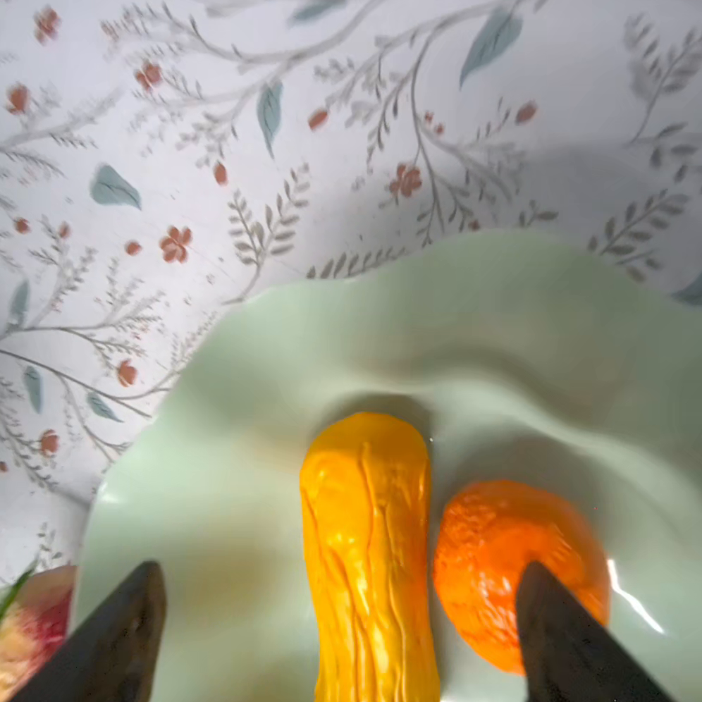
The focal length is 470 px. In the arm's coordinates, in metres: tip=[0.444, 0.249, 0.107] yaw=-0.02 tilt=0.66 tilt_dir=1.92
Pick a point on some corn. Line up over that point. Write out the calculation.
Corn: at (368, 567)
Spot straight below the gripper: (380, 525)
Error right in the image: about -0.004 m
Error up in the image: about -0.011 m
Image right, in the arm's axes = (cos(yaw), sin(yaw)) = (cos(-0.02), sin(-0.02)) = (1.000, -0.020)
Image up, in the arm's axes = (-sin(yaw), cos(yaw)) = (0.020, 1.000)
Move = error right * image right + error up * image up = -0.004 * (1.000, -0.020) + (-0.011) * (0.020, 1.000) = (-0.004, -0.011) m
Goal = tip + move = (0.444, 0.249) + (-0.004, -0.011) = (0.440, 0.238) m
Length of the move = sqrt((-0.004)^2 + (-0.011)^2) = 0.012 m
Lined up already (within 0.02 m)? 0.012 < 0.02, so yes
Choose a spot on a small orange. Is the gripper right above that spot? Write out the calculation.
Small orange: at (502, 567)
Spot straight below the gripper: (380, 525)
Error right in the image: about 0.034 m
Error up in the image: about -0.009 m
Image right, in the arm's axes = (cos(yaw), sin(yaw)) = (cos(-0.02), sin(-0.02)) = (1.000, -0.020)
Image up, in the arm's axes = (-sin(yaw), cos(yaw)) = (0.020, 1.000)
Move = error right * image right + error up * image up = 0.034 * (1.000, -0.020) + (-0.009) * (0.020, 1.000) = (0.034, -0.010) m
Goal = tip + move = (0.444, 0.249) + (0.034, -0.010) = (0.478, 0.239) m
Length of the move = sqrt(0.034^2 + (-0.010)^2) = 0.035 m
Lined up (within 0.02 m)? 0.035 >= 0.02, so no
